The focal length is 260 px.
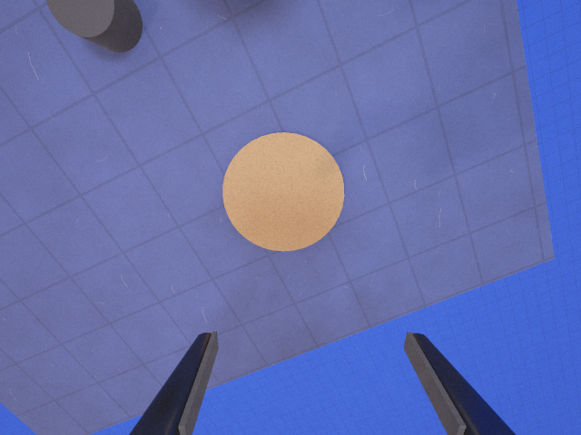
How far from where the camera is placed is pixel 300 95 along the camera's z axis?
0.621ft

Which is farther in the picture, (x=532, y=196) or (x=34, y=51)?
(x=532, y=196)

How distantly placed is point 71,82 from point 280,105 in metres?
0.147

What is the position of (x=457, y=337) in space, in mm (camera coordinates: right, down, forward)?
(703, 505, 1100)

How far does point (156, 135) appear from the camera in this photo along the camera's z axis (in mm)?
196

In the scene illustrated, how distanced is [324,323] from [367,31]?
0.796 feet

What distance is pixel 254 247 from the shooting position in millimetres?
226

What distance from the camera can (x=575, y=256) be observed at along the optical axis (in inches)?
39.04

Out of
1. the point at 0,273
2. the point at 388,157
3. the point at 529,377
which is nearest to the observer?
the point at 388,157

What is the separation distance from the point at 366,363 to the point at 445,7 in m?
1.252

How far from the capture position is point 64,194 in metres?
0.208

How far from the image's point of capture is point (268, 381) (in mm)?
1152

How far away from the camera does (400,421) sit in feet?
4.107

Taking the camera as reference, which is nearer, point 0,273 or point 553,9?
point 0,273

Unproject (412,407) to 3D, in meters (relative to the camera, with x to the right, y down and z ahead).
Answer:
(0.570, 0.888, 1.223)

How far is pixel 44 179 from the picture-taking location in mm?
204

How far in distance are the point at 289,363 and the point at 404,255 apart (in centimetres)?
107.6
